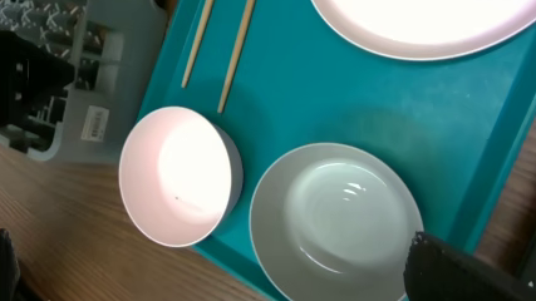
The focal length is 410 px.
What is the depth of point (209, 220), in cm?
37.0
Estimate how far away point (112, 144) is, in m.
0.43
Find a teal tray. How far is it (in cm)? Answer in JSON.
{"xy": [439, 116], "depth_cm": 29.6}
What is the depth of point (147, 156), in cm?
39.3
